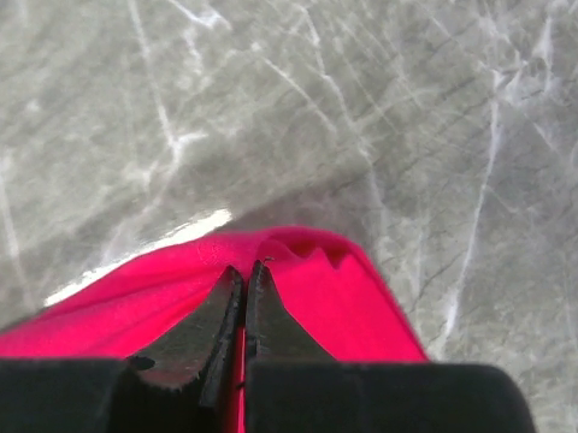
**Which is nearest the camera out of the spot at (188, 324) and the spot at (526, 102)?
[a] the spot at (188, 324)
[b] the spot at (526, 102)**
[a]

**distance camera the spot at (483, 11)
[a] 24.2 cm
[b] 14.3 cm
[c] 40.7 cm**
[a]

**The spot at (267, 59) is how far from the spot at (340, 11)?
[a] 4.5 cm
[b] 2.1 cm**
[a]

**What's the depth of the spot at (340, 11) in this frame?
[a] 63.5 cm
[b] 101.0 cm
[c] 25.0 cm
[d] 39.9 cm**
[c]

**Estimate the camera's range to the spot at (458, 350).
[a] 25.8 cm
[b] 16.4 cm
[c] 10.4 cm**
[a]

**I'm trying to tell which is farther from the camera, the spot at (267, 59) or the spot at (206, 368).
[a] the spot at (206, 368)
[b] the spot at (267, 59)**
[b]

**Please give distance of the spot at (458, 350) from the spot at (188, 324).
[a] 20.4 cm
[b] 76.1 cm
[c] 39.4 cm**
[a]

